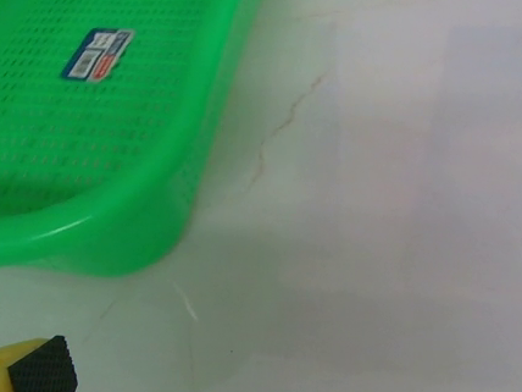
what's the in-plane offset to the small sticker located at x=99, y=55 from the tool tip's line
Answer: 14.1 cm left; 0.9 cm up
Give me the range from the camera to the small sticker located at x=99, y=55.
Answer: 33.2 cm
